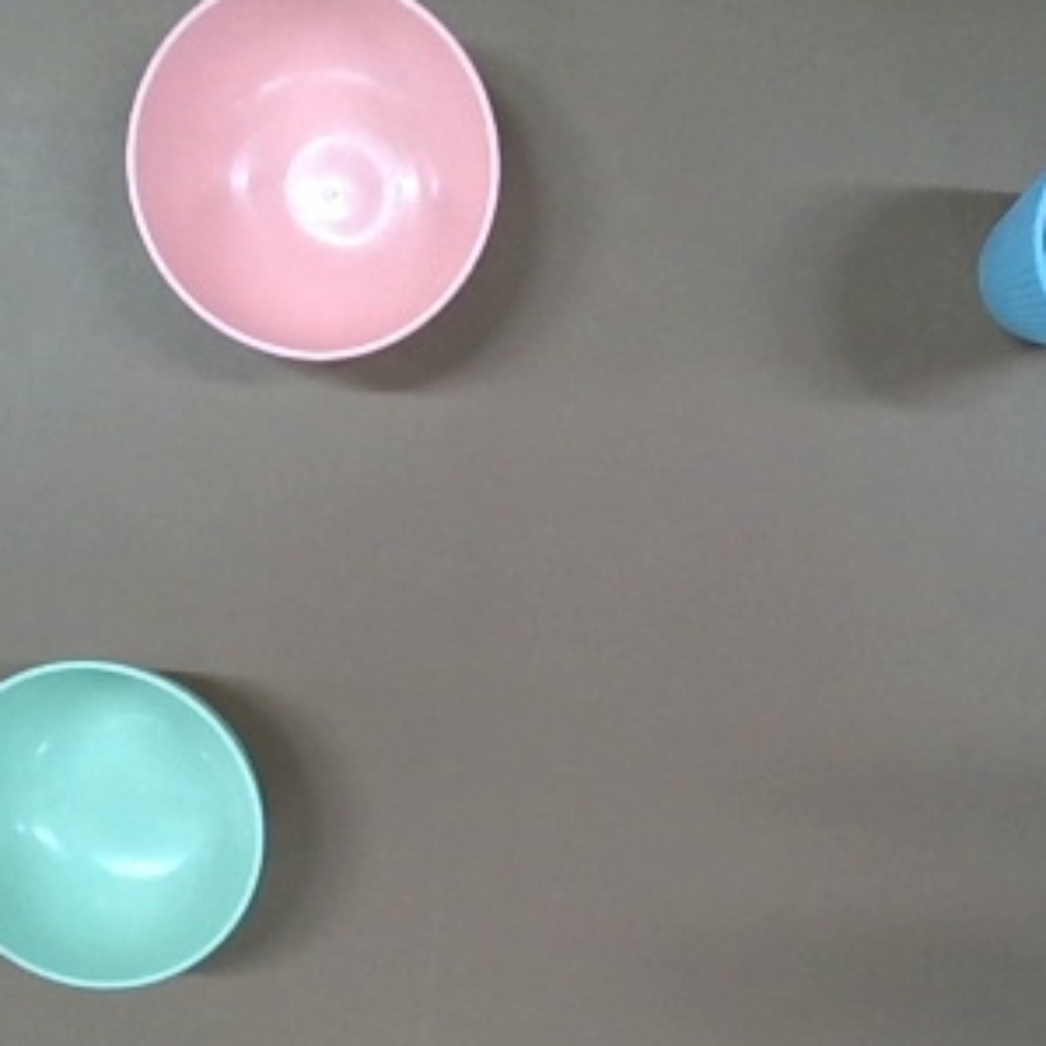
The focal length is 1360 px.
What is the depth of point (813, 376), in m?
0.55
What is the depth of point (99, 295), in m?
0.55
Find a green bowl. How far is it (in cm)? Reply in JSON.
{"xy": [89, 813], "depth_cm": 58.6}
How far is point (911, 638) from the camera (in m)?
0.57
